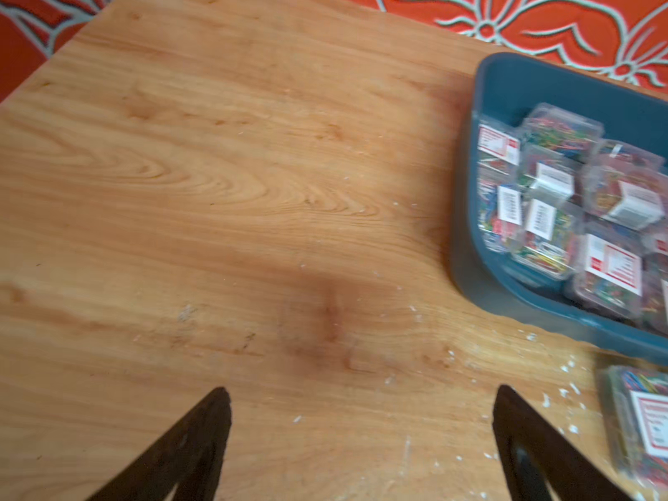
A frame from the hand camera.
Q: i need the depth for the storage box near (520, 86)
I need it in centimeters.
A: 26.6 cm
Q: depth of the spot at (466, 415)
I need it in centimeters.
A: 19.1 cm
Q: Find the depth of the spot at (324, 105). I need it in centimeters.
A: 30.3 cm
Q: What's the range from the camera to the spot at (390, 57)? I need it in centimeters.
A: 34.6 cm
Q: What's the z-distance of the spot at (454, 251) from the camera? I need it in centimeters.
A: 21.2 cm
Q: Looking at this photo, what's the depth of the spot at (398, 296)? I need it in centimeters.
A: 22.3 cm
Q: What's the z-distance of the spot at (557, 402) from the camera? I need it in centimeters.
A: 19.6 cm
